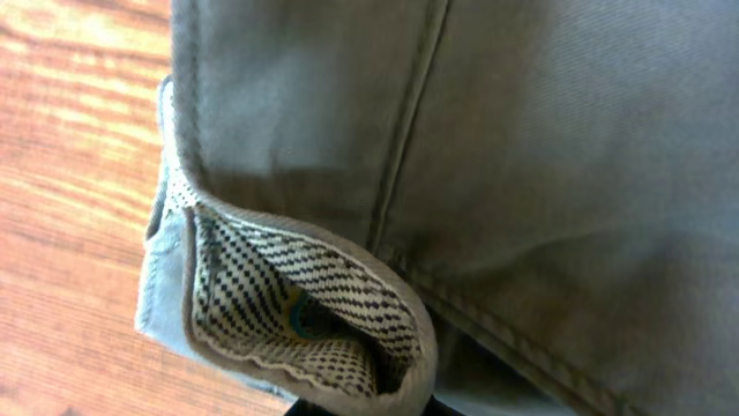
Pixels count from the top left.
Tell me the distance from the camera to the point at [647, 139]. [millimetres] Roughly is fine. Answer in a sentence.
From where the picture was taken, the point at [647, 139] is about 83 mm away.
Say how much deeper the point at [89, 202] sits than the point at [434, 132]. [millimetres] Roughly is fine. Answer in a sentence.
The camera's distance to the point at [89, 202] is greater than its distance to the point at [434, 132] by 26 mm.
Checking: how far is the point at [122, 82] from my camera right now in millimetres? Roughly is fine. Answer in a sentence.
The range from the camera to the point at [122, 82] is 98 mm.
